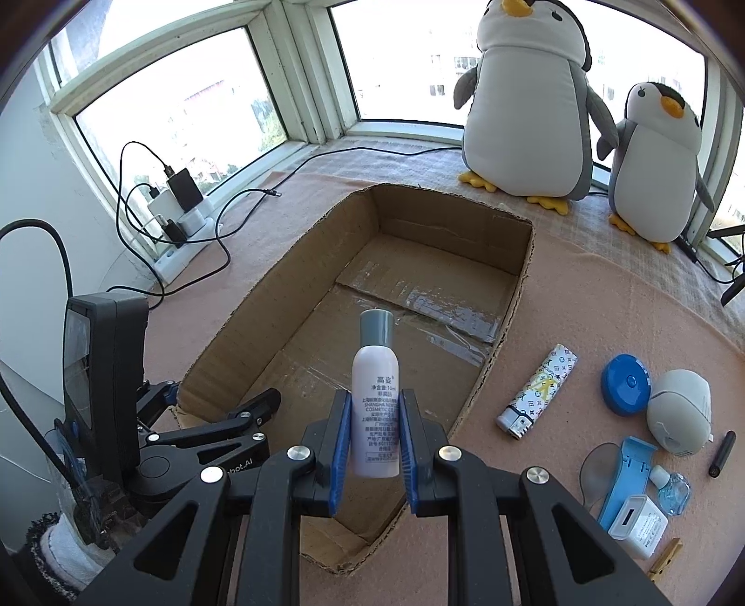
To move the view from the bottle @ (375, 396) over to the patterned lighter @ (540, 392), should the frame pan left or right?
Answer: right
If a line-scan sensor read this frame column by column starting from the right edge, which would it capture first, the patterned lighter @ (540, 392) or the bottle @ (375, 396)?
Answer: the patterned lighter
With fake shallow focus locked on the nearest part of the scene, which of the patterned lighter @ (540, 392) or the bottle @ (375, 396) would look crisper?
Answer: the bottle
